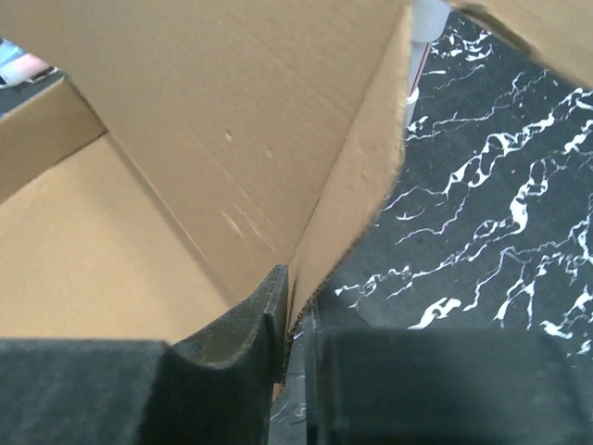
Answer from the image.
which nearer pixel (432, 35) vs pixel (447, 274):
pixel (432, 35)
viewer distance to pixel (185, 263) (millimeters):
328
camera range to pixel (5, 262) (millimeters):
341
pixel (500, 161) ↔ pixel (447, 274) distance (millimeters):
131
